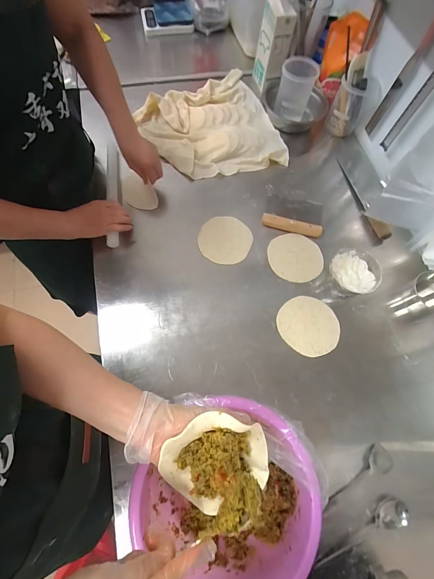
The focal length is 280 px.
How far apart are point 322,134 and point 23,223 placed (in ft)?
2.792

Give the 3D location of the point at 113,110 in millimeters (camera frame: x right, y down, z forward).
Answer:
(-243, -421, 650)

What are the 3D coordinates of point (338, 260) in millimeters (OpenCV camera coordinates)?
(277, -65, 633)

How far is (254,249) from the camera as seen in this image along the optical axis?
675 millimetres

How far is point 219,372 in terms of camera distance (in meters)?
0.567

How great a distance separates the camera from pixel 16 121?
45.3cm

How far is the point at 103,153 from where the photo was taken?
2.535ft

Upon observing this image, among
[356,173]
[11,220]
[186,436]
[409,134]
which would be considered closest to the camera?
[186,436]

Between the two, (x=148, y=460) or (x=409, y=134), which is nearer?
(x=148, y=460)

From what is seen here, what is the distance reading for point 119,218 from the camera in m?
0.620

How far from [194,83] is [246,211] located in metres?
0.555

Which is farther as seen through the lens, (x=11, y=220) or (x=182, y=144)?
(x=182, y=144)

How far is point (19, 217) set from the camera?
506 mm

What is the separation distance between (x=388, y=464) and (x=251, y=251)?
0.504 metres

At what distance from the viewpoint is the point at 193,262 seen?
2.133 feet

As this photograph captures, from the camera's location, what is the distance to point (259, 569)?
414 millimetres

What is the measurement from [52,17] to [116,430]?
0.738m

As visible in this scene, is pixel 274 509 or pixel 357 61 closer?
pixel 274 509

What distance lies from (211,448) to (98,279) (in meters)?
0.453

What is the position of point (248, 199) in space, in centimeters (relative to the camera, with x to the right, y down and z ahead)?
(8.3, -23.9, 73.0)

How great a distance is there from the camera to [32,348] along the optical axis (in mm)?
309

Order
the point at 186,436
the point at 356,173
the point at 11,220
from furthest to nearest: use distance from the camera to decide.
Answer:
1. the point at 356,173
2. the point at 11,220
3. the point at 186,436

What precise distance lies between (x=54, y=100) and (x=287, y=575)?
2.733 feet
